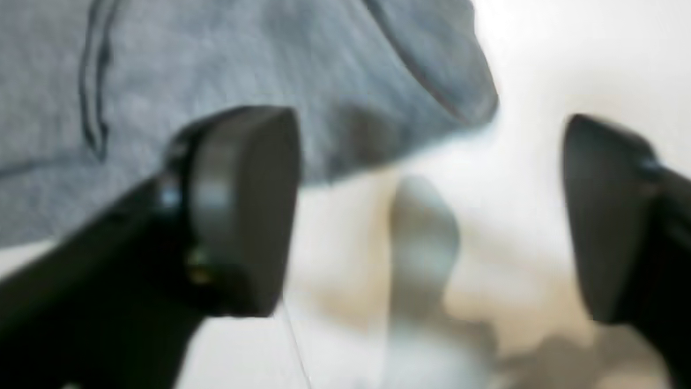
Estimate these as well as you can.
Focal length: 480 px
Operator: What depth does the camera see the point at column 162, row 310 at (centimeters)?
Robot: The depth is 8.1 cm.
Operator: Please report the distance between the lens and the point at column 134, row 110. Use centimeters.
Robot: Around 22.1 cm.
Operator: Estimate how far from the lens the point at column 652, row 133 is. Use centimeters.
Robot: The camera is 14.3 cm from the point at column 652, row 133.
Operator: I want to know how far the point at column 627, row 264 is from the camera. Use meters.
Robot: Around 0.073 m.
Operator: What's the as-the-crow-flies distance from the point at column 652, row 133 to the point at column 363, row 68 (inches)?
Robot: Around 4.0 in.
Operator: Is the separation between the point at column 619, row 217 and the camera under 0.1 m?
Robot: yes
